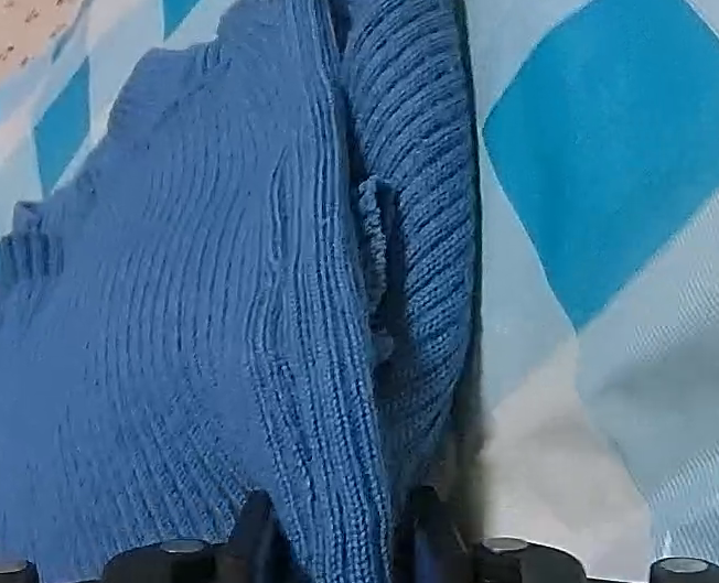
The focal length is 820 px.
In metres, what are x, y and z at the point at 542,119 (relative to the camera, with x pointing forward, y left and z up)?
(0.162, -0.037, 0.035)

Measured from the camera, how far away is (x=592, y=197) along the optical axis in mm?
145

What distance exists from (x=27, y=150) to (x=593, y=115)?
13.68 inches

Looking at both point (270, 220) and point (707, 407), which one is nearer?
point (707, 407)

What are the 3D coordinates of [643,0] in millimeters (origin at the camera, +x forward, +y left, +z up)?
(142, -53, 55)

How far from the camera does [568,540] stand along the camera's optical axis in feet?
0.433

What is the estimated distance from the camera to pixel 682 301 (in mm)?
123

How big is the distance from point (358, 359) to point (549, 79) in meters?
0.074

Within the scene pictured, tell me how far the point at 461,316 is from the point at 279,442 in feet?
0.133

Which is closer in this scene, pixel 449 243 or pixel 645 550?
pixel 645 550

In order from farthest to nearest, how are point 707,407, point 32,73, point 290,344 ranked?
point 32,73
point 290,344
point 707,407

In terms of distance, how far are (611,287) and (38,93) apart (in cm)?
39.4

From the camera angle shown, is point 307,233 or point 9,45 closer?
point 307,233

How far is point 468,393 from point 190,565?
6.7cm

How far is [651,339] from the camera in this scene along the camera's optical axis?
12.8 centimetres

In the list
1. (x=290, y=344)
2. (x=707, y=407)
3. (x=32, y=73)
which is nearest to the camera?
(x=707, y=407)

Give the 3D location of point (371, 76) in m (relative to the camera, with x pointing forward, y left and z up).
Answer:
(0.163, -0.002, 0.043)

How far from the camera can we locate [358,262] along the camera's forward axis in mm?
143

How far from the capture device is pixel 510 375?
0.484 ft

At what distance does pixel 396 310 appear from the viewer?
5.74 inches

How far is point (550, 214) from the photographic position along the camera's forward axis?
0.154m

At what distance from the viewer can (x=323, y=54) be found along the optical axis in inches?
6.80

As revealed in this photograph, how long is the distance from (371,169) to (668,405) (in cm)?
7.2
